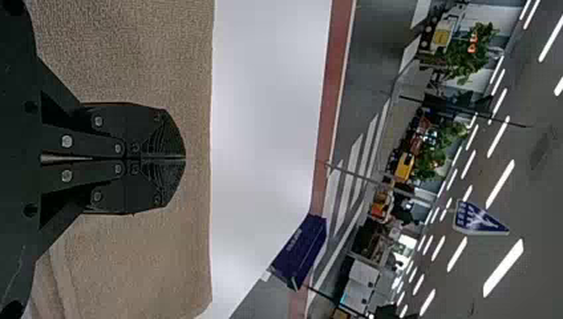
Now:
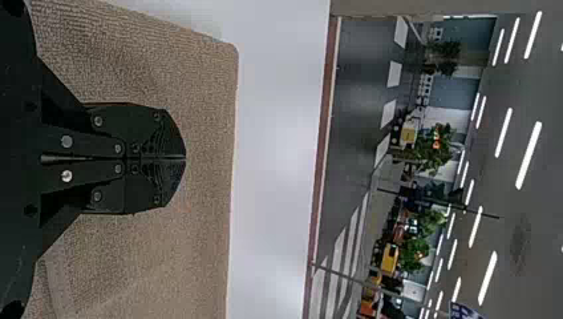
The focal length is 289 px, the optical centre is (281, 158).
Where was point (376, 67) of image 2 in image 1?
out of view
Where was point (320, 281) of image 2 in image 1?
[335, 181]
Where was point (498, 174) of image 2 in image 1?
[536, 83]
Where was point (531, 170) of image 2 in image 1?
out of view
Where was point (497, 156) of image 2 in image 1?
[541, 60]
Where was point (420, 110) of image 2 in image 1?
[460, 8]
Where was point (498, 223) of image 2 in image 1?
[523, 133]
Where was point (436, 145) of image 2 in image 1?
[471, 49]
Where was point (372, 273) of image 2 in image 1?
[386, 179]
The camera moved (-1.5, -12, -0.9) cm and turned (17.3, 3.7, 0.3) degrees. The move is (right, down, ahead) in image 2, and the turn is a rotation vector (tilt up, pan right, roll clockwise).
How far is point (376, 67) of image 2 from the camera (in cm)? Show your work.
In image 1: out of view, so can't triangulate
Estimated depth ≈ 491.2 cm
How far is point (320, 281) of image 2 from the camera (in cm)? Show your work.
In image 1: (335, 181)
Lens distortion: small
Corrected for the turn = (335, 181) rotated by (-17.3, -3.7, -0.3) degrees = (319, 273)
Shift in y = 273 - 281 = -8 px, too small to triangulate
Estimated depth ≈ 420.6 cm
